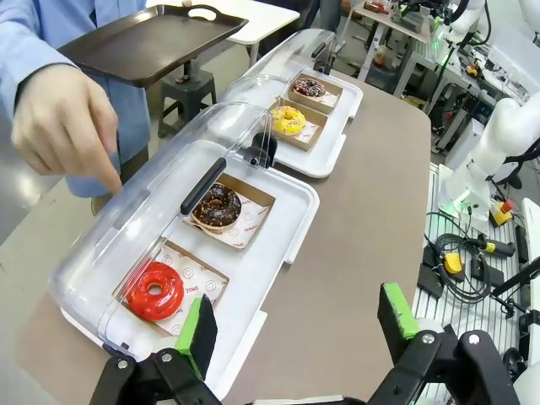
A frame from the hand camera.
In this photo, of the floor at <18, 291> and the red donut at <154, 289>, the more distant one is the floor.
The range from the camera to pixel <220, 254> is 51.8 centimetres.
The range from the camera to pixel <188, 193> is 35.1 centimetres.
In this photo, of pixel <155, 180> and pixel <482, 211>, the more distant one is pixel <482, 211>.
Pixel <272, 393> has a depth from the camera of 40.3 centimetres.
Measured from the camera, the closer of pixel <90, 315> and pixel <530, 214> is pixel <90, 315>.
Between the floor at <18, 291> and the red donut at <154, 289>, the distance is 130.6 centimetres.
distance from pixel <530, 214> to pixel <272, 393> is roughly 113.8 centimetres
